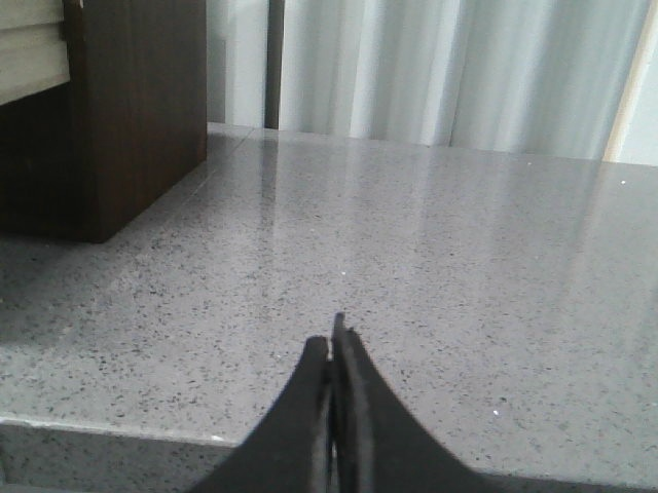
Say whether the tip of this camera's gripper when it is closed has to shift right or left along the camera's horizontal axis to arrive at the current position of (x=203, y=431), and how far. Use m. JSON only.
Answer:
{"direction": "left", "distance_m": 0.057}

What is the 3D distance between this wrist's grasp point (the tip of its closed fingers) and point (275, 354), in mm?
165

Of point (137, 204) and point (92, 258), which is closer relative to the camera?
point (92, 258)

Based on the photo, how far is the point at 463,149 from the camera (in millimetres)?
782

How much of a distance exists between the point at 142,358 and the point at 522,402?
19.5 cm

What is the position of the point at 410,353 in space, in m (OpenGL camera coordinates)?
(0.048, -0.067, -0.286)

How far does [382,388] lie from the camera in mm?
87

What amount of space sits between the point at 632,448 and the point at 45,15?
38.4 cm

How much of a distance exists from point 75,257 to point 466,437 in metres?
0.277

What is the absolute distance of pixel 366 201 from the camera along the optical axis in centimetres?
51.5

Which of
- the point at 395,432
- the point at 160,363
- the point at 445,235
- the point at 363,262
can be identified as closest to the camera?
the point at 395,432

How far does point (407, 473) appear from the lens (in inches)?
2.51

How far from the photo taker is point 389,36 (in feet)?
2.376

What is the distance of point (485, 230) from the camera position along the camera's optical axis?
1.553ft

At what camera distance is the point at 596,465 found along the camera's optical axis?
0.225 metres

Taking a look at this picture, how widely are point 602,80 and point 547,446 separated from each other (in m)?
0.660

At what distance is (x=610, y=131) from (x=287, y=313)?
66.2cm

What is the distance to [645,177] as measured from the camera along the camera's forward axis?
0.711m

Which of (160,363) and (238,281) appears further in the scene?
(238,281)

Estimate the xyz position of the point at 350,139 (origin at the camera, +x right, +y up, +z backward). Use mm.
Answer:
(37, 146, -775)

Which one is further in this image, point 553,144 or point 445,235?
point 553,144

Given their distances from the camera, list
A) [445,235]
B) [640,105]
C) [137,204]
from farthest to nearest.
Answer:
[640,105] > [445,235] > [137,204]

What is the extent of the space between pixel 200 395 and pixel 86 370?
0.196ft

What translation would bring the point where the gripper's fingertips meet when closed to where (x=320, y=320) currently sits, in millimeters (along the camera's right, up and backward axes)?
(-7, -21, -192)

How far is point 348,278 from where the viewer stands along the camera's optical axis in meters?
0.362

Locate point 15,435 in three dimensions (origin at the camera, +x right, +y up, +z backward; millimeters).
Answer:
(-134, -87, -220)

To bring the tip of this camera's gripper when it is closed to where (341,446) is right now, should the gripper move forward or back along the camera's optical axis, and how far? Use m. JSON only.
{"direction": "back", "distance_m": 0.026}
